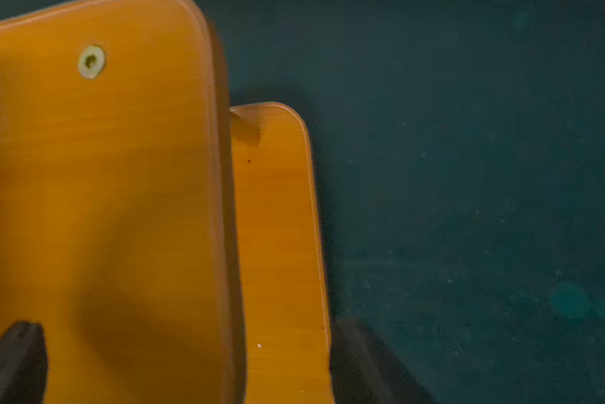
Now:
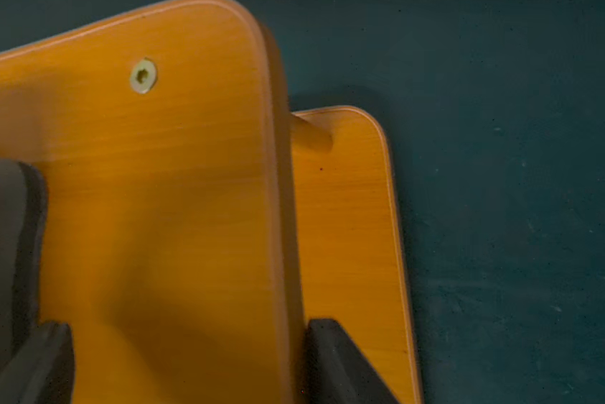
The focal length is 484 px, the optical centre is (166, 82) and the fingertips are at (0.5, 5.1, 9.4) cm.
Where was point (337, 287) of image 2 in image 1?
[264, 270]
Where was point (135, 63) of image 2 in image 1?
[83, 49]
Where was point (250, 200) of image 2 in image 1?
[198, 180]
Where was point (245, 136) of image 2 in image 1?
[193, 117]
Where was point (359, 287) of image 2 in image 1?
[283, 269]
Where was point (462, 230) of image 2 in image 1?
[372, 215]
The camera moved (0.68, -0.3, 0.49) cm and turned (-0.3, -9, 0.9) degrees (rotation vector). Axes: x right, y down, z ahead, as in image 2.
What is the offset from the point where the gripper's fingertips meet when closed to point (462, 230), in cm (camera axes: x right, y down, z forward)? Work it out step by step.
Match in image 1: (372, 215)
Lens distortion: small
With the camera's turn undone = (372, 215) rotated by (0.3, 9, -0.9) degrees = (471, 219)
Shift in y = 219 − 230 = -11 px
Pixels from centre = 219 − 82 = 137 px
Depth = (focal length × move down − pixels from centre × move ahead) / shift = (484 × (-0.3) − 137 × 0.49) / (-11) = (-145.2 − 67.13) / (-11) = -212.33 / (-11) = 19.3 cm
Right of the camera ≈ 11.8 cm
Down from the camera ≈ 5.5 cm
Offset = (right, down, depth) − fingertips = (11.8, 5.5, 19.3) − (0.5, 5.1, 9.4) = (11.3, 0.4, 9.9) cm
Would the fingertips close on that exact spot? no
